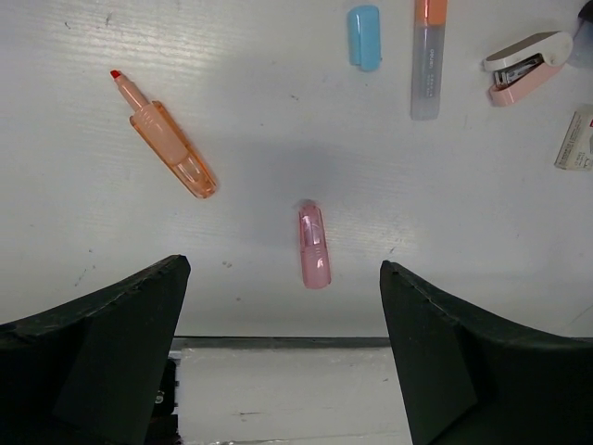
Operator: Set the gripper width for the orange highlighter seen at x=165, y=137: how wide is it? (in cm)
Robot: 2.7 centimeters
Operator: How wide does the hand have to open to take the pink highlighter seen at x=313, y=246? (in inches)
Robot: 1.0 inches
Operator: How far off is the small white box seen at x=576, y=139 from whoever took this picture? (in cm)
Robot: 34.5 centimeters
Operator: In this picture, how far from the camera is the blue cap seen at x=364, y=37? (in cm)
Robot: 27.5 centimeters
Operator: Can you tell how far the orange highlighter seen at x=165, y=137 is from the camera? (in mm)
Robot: 279 millimeters
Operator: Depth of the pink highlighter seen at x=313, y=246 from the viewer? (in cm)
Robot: 33.9 centimeters
